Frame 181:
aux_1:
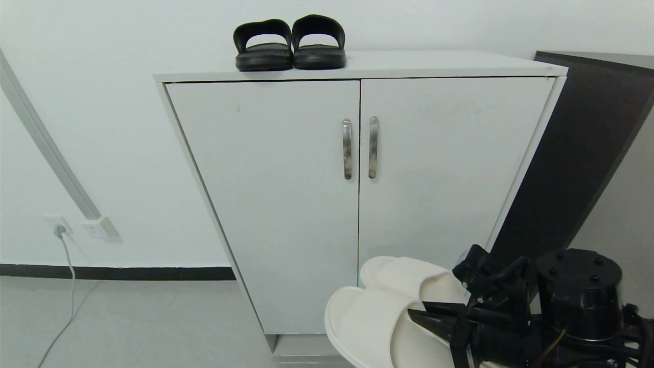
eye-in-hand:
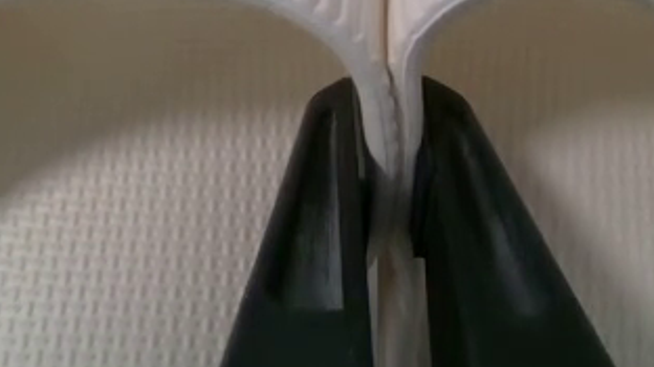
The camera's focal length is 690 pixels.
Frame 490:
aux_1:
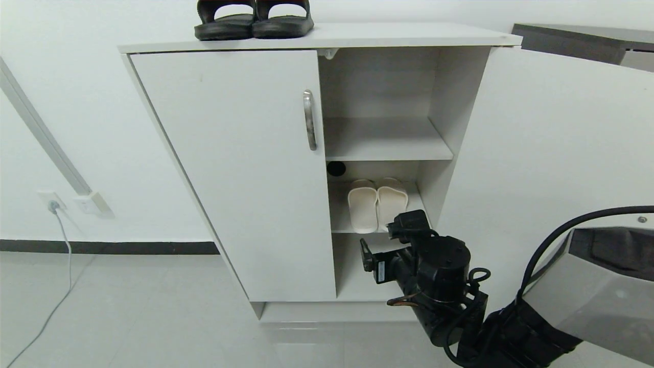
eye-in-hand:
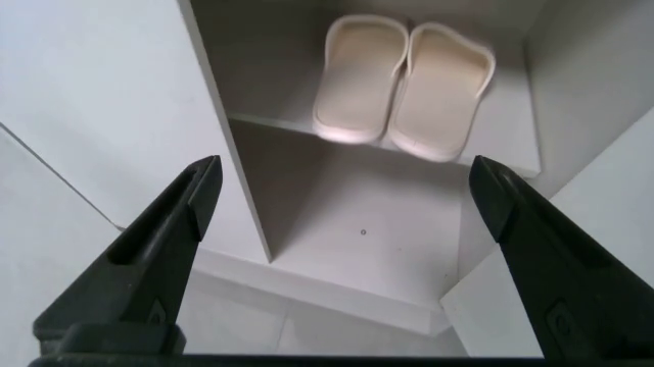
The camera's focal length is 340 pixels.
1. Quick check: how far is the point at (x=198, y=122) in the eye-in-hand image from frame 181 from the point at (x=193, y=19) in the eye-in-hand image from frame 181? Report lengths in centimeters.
2.4 centimetres
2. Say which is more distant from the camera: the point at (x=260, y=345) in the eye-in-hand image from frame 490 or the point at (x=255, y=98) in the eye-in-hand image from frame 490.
the point at (x=260, y=345) in the eye-in-hand image from frame 490
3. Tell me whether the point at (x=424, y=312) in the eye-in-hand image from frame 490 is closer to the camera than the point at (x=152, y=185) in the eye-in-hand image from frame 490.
no
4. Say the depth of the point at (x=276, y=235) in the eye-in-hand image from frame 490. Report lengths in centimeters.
51.8 centimetres
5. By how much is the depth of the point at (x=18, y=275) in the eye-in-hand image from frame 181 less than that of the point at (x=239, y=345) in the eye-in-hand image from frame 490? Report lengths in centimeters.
42.8 centimetres
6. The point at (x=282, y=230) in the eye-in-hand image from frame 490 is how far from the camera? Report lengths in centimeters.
52.3 centimetres
